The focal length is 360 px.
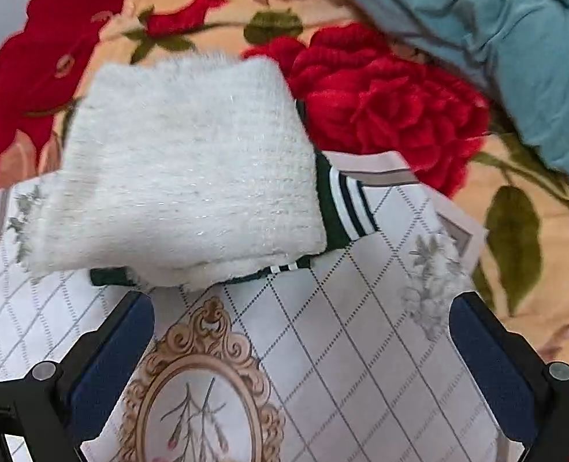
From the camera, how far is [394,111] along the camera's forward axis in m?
0.50

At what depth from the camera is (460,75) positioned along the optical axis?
0.52 m

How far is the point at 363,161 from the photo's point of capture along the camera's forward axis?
46.7 cm

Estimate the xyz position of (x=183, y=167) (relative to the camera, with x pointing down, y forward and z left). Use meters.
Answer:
(-0.058, 0.319, 0.094)

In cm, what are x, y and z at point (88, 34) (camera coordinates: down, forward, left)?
(-39.7, 58.3, 42.3)

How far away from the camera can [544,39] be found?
363 millimetres

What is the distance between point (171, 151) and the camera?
0.32m

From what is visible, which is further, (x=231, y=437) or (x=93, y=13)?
(x=93, y=13)

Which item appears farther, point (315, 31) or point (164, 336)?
point (315, 31)

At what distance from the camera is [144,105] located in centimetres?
32.5

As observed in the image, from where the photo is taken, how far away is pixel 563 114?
39.3 centimetres

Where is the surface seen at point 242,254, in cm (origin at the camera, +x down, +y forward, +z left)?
(2.3, 33.3, 4.0)

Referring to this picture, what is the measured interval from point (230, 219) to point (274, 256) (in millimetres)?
64

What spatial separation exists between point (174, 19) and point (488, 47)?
1.904 ft

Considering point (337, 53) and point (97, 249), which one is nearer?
point (97, 249)

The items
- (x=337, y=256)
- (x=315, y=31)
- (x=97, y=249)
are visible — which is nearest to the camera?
(x=97, y=249)

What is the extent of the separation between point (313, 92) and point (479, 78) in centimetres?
28.9

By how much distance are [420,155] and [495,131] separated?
0.528ft

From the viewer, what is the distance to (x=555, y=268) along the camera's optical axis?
0.41m

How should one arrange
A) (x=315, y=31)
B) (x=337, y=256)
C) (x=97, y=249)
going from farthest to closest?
(x=315, y=31), (x=337, y=256), (x=97, y=249)

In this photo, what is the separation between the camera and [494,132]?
0.49 m

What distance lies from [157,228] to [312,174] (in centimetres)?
15.8

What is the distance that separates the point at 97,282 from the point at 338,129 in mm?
387
